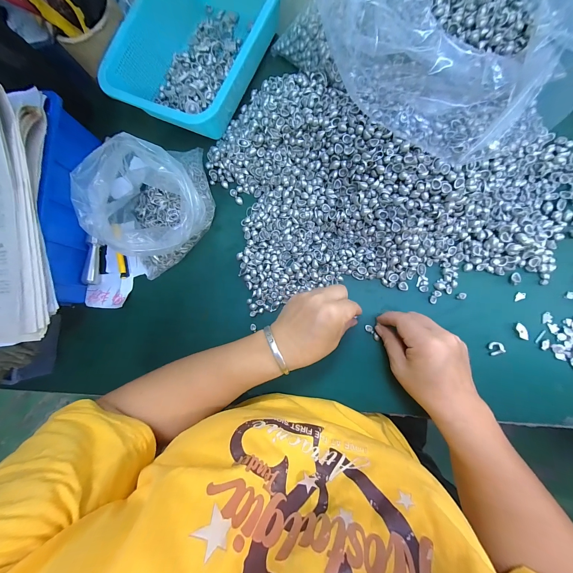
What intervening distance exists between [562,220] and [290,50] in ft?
1.40

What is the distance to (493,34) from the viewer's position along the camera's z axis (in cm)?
27.6

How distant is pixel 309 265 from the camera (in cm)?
33.2

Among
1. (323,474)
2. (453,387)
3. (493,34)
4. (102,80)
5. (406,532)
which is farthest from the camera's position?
(102,80)

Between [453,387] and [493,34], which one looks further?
[493,34]

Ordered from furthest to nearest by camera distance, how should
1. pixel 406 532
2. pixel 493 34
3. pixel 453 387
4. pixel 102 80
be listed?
pixel 102 80 → pixel 493 34 → pixel 453 387 → pixel 406 532

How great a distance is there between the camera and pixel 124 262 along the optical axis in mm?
374

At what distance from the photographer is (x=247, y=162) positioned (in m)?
0.35

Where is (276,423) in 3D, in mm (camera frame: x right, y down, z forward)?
(-9, 122, 215)

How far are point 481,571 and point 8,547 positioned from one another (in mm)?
256

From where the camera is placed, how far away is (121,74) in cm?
33.5

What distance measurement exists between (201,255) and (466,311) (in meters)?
0.36

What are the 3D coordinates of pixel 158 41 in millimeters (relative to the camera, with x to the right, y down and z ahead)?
(-197, -376, 373)

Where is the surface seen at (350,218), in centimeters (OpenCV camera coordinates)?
(8.4, -8.8, 31.4)

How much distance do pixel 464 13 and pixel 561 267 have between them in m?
0.31

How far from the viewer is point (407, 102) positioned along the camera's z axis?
297mm

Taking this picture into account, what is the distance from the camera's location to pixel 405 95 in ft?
1.00

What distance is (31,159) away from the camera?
28.4cm

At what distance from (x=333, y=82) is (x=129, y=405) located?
1.509 ft

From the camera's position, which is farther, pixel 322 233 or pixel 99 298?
pixel 99 298

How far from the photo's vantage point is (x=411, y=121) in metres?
0.29

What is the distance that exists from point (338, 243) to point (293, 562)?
0.30 m

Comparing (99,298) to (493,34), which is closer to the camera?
(493,34)
